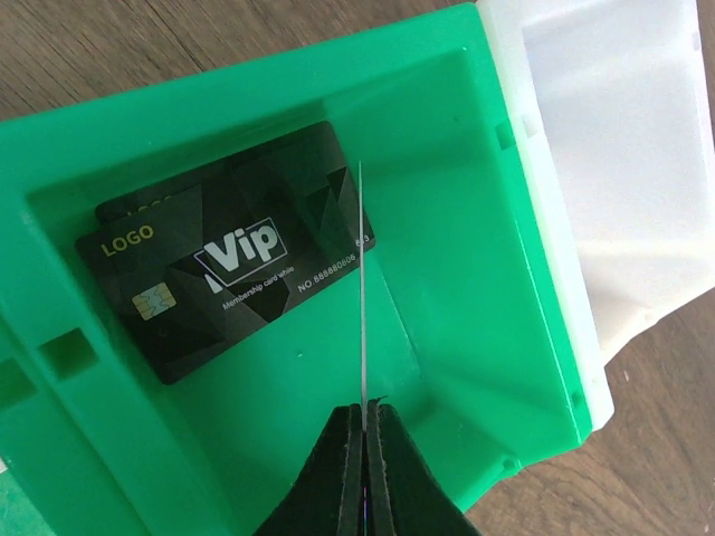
Seen from the camera, of the spot at [525, 312] and the spot at [463, 359] the further one is the spot at [463, 359].
The spot at [628, 246] lies at roughly 9.0 inches from the camera.
The spot at [564, 37] lies at a distance from the spot at [535, 254] of about 5.1 inches.
